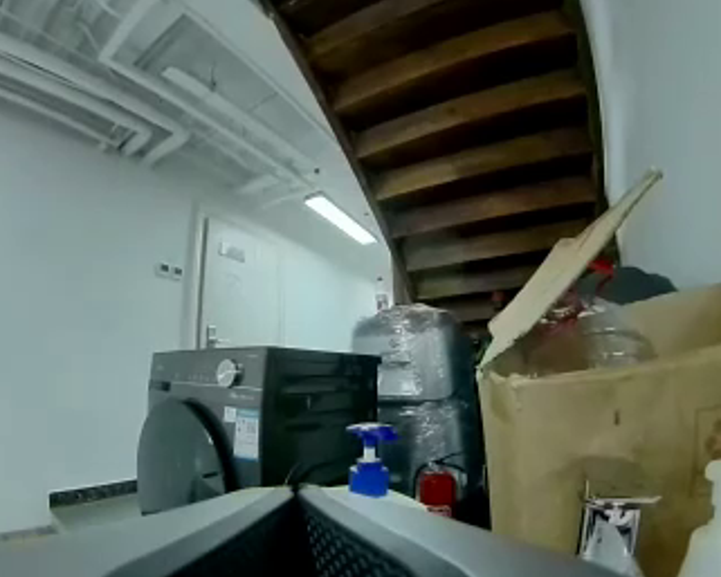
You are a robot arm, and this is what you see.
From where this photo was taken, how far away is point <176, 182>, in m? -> about 2.240 meters
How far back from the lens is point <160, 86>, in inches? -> about 58.6 inches
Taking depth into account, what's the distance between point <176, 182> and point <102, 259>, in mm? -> about 847 millimeters
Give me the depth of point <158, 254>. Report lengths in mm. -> about 2032 millimeters
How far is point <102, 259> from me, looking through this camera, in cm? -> about 167.3 centimeters
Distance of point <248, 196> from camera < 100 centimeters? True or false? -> false
